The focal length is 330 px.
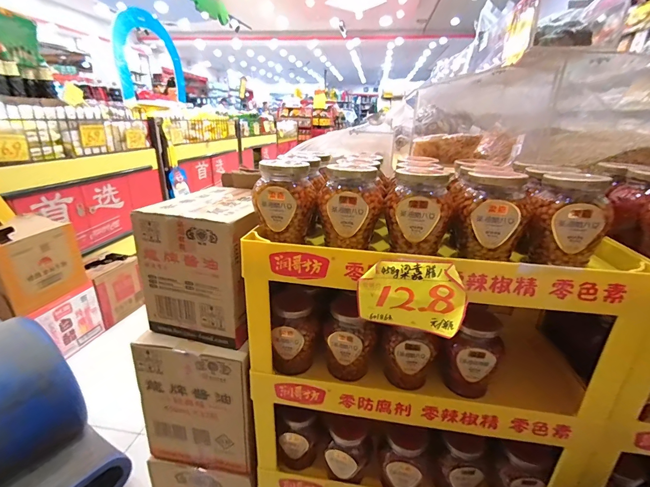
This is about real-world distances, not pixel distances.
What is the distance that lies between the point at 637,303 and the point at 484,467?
1.242 feet

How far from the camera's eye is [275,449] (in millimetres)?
613

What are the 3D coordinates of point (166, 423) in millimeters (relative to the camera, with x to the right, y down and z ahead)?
(-294, 334, 605)

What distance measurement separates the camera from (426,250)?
0.455 meters

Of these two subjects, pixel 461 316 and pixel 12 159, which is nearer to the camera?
pixel 461 316

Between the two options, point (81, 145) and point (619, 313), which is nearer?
point (619, 313)

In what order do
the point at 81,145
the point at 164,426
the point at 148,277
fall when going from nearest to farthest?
the point at 148,277, the point at 164,426, the point at 81,145

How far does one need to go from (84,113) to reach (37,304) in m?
0.882

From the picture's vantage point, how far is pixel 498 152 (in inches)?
28.57

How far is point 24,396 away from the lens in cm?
69.4

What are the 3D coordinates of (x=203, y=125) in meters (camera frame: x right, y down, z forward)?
(-0.914, -0.893, 2.463)

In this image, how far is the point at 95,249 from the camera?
1.606m

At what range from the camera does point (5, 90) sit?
1.980 m

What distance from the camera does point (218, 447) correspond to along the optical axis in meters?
0.601

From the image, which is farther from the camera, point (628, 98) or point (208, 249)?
point (628, 98)

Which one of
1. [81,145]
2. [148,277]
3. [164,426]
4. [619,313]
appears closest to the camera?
[619,313]

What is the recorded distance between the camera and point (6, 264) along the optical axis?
3.393ft

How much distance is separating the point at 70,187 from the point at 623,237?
188.6 centimetres

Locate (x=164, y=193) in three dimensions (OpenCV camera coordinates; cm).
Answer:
(-102.1, -31.7, 208.1)

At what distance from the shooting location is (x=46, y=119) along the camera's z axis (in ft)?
4.376

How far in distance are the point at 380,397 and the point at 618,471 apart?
396 mm

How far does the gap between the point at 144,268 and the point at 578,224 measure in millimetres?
633

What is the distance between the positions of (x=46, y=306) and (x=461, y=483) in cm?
140.4
